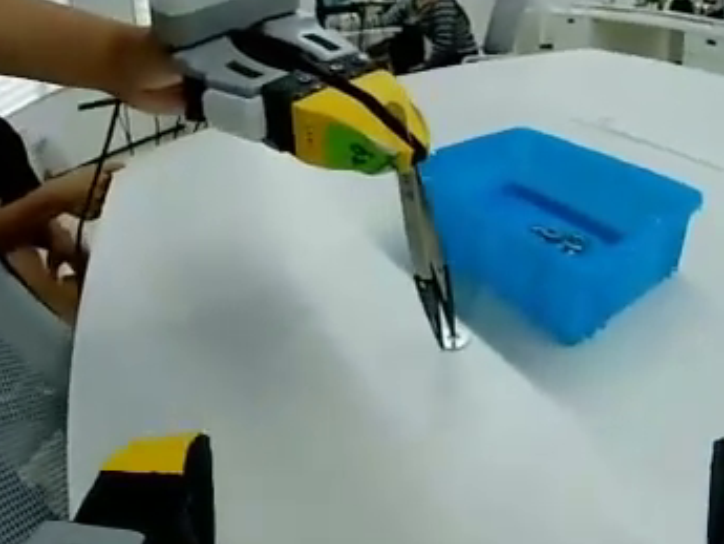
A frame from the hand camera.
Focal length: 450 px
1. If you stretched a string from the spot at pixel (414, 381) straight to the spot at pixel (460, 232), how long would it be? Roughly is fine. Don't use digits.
Nine centimetres
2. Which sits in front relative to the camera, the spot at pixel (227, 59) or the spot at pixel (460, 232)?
The spot at pixel (227, 59)
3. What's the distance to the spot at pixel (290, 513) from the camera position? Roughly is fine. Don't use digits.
Sixteen centimetres
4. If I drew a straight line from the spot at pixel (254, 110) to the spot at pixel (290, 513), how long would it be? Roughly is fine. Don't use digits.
Sixteen centimetres
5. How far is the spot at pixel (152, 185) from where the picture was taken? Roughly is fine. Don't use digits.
Fifty-two centimetres
